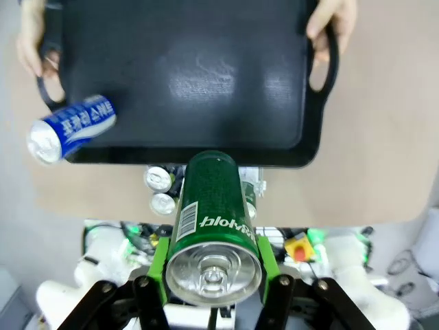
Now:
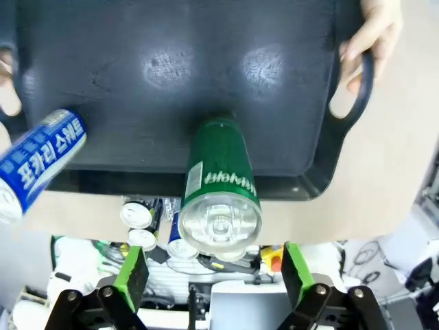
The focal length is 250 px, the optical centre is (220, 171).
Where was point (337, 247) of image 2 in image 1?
[362, 240]
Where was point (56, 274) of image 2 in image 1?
[85, 258]
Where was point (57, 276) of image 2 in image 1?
[86, 259]
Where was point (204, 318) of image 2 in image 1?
[229, 315]
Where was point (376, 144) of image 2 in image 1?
[384, 121]
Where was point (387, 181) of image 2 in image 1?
[401, 160]
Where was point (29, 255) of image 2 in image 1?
[63, 260]
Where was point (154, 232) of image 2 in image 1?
[174, 198]
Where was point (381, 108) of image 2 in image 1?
[383, 84]
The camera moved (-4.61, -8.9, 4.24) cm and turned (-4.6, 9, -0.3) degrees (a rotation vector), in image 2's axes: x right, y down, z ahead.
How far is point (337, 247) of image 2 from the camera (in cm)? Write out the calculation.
In image 1: (362, 240)
Lens distortion: too large to triangulate
Estimated depth ≈ 77.2 cm
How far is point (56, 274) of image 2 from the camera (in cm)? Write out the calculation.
In image 1: (85, 258)
Lens distortion: too large to triangulate
Estimated depth ≈ 60.1 cm
